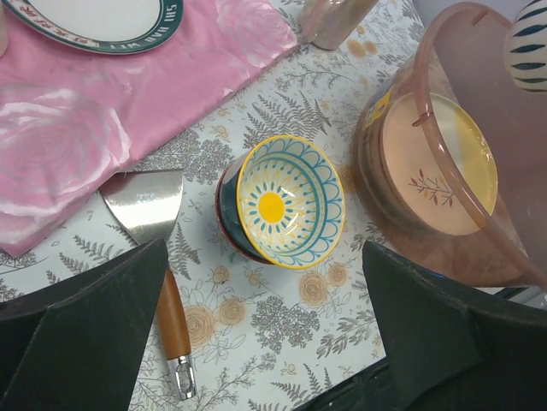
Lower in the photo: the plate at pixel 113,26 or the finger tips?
The finger tips.
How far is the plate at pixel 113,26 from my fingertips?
14 inches.
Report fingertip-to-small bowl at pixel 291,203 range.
8 inches.
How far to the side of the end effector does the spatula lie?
5 inches left.
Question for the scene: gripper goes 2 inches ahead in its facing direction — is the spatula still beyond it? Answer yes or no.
Yes.
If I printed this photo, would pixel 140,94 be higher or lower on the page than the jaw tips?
Higher.
